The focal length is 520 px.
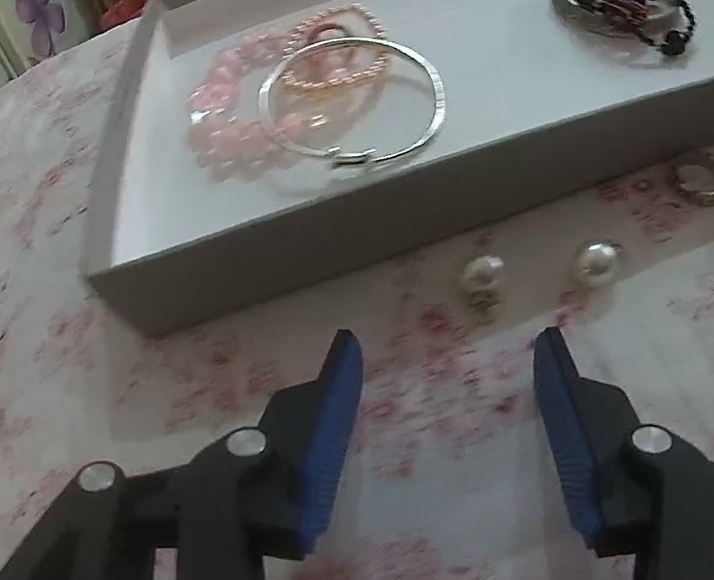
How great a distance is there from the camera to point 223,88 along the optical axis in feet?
0.676

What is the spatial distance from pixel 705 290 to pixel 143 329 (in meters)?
0.166

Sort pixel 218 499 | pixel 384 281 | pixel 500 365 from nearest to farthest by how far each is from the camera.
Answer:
pixel 218 499 → pixel 500 365 → pixel 384 281

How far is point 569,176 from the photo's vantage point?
139mm

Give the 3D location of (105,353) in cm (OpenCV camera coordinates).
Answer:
(-8.5, 2.3, 15.9)

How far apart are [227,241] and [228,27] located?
0.188 metres

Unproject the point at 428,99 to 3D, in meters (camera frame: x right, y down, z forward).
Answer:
(0.026, -0.073, 0.187)

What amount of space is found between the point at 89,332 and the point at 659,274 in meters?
0.184

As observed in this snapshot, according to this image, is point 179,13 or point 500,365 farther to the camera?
point 179,13

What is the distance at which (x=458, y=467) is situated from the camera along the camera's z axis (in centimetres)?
11.7

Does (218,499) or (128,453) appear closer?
(218,499)

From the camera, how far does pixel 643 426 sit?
0.238 ft

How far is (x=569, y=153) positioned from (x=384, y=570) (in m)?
0.118

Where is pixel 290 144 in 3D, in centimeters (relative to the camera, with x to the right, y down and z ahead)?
(-2.4, -5.0, 17.6)

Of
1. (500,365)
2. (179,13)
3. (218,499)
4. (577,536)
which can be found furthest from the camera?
(179,13)

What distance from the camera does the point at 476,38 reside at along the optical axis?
0.204 metres

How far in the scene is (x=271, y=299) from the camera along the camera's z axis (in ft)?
0.508

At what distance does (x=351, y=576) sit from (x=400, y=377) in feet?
0.173

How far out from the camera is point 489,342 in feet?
0.432

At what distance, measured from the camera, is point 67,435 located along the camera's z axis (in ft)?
0.477

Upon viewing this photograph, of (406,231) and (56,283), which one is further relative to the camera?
(56,283)

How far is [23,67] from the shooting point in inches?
46.89

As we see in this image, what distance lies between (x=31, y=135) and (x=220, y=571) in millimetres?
295
